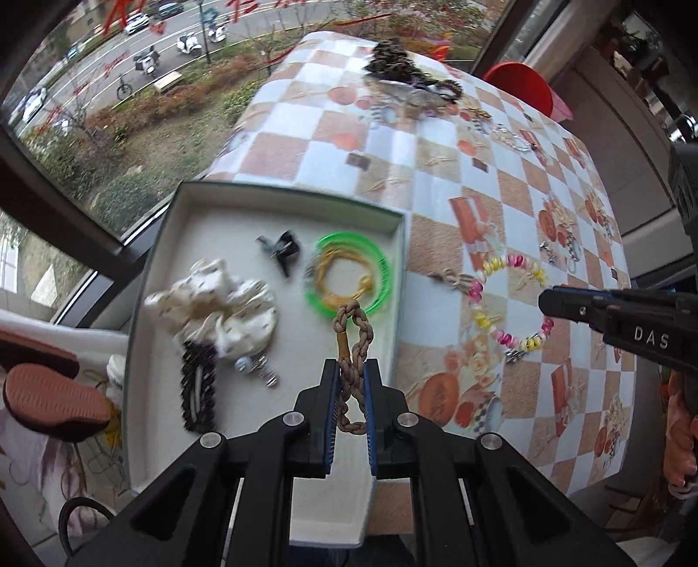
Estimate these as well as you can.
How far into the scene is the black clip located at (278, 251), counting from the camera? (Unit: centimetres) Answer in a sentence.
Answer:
The distance from the camera to the black clip located at (278, 251) is 21.4 centimetres.
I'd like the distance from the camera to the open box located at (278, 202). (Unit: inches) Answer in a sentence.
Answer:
The open box located at (278, 202) lies at roughly 9.0 inches from the camera.
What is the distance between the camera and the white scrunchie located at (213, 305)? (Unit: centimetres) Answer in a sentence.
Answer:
Relative to the camera, the white scrunchie located at (213, 305) sits at a depth of 18.8 centimetres.
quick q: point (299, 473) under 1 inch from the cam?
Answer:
Nope
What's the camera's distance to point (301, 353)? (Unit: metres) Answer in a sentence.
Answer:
Point (301, 353) lies at roughly 0.214 metres from the camera.
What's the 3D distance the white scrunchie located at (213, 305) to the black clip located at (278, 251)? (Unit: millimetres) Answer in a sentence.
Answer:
The vector from the white scrunchie located at (213, 305) to the black clip located at (278, 251) has a length of 69 millimetres.
